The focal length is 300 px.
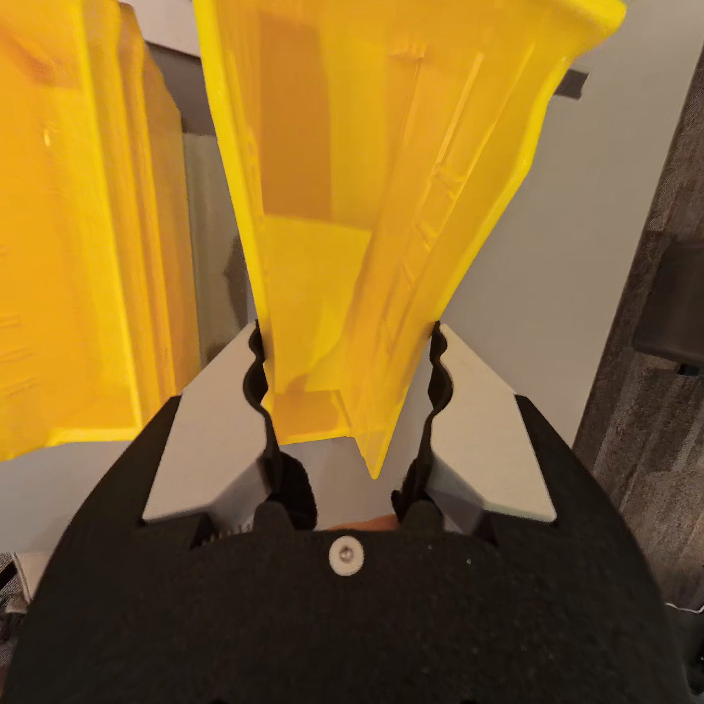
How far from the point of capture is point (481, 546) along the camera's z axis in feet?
0.17

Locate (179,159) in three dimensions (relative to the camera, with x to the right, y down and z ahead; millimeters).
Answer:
(-158, -176, 271)

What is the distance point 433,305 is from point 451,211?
4.2 centimetres

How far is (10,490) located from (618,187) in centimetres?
80.1

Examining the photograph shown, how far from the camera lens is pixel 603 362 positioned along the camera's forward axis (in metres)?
1.18

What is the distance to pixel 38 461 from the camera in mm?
338

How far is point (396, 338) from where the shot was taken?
182mm

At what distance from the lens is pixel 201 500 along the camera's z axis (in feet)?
0.20

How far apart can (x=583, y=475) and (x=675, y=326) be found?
1485 millimetres

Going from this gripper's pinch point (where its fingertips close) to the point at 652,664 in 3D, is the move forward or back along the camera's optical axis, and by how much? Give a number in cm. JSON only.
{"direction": "back", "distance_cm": 11.1}

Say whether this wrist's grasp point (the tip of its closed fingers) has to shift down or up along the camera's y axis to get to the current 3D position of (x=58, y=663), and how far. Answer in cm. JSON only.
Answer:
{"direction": "down", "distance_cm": 5.9}

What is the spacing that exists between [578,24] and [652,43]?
41.9cm

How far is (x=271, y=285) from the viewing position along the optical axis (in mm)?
213

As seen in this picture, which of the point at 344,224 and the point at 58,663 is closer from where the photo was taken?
the point at 58,663

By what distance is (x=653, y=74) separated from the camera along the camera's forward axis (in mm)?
326

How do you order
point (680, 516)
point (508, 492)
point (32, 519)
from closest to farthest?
point (508, 492), point (32, 519), point (680, 516)

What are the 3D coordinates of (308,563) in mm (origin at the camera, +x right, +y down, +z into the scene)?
(-7, 35, 49)

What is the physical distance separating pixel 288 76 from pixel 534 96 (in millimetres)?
105

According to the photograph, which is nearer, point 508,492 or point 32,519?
point 508,492

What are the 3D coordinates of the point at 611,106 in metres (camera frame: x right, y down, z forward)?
(0.289, -0.274, 0.329)

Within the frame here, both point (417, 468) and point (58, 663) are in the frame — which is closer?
point (58, 663)

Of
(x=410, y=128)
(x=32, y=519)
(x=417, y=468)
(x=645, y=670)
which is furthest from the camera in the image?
(x=32, y=519)

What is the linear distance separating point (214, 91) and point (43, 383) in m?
0.27

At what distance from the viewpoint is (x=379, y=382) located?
0.21 m

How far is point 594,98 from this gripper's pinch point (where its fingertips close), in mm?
413

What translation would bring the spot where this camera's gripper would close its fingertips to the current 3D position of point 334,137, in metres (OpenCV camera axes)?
(-0.009, -0.106, 0.014)

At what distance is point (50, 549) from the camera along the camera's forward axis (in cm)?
36.9
